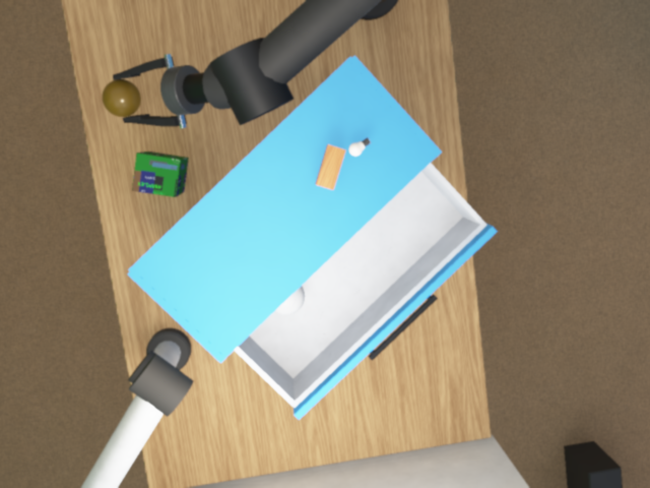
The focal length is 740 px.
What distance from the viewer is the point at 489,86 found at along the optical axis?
2.17m

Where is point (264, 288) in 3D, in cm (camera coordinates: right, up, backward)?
(-9.4, -6.9, -116.4)

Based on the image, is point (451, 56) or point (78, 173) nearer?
point (451, 56)

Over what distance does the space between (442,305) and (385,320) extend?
1.112 ft

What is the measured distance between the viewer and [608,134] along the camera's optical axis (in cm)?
221.6

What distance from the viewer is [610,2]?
215.9 cm

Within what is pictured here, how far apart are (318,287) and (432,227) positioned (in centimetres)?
23.1

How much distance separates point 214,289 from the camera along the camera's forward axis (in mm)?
1160

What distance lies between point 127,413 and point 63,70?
1279 mm

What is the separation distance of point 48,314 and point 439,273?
140.6 centimetres

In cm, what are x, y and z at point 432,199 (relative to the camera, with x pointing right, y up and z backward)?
(19.2, 7.9, -132.1)

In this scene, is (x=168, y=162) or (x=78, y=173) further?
(x=78, y=173)

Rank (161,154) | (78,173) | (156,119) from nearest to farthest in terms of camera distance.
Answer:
1. (156,119)
2. (161,154)
3. (78,173)

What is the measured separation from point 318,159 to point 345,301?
0.31 m

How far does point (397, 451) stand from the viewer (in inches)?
61.99

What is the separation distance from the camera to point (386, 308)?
1.25m

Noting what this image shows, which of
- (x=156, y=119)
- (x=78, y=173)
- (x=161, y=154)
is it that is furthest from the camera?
(x=78, y=173)

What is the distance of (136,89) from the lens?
4.375 feet

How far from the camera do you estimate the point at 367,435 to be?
61.61 inches

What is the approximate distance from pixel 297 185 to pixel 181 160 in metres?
0.30

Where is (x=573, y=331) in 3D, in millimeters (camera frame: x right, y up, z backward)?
(782, -277, -2301)

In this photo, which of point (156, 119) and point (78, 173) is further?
point (78, 173)

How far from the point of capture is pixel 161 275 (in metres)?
1.15
